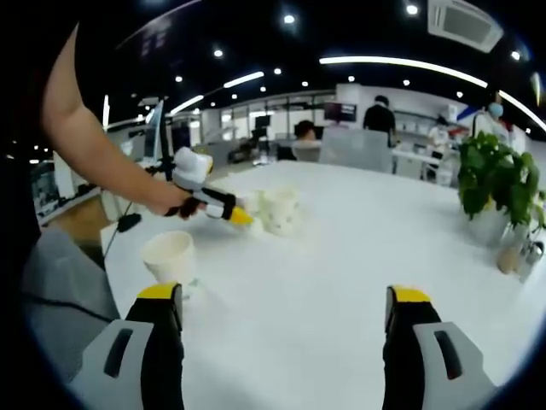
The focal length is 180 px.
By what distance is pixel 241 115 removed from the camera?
17.151 ft

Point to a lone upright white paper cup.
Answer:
(169,258)

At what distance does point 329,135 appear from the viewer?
1.12 metres

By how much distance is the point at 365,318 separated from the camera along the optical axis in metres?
0.19

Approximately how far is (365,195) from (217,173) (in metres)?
4.47

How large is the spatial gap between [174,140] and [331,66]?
5078 millimetres

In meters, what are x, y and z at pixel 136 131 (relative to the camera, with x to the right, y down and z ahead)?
(-4.782, -2.530, 4.125)

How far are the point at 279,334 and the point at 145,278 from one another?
25.6cm

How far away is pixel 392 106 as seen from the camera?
355.6 cm

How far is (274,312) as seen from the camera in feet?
0.69

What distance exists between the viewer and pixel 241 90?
492.3 centimetres

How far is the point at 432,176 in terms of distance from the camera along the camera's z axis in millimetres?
1855

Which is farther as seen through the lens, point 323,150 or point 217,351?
point 323,150

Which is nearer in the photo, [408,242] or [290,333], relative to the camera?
[290,333]

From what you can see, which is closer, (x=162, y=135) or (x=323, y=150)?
(x=162, y=135)

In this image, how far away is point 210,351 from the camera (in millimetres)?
148

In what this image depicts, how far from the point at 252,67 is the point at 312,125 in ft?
10.14

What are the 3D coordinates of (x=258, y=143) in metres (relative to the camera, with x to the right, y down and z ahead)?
(-0.752, -2.037, 5.416)
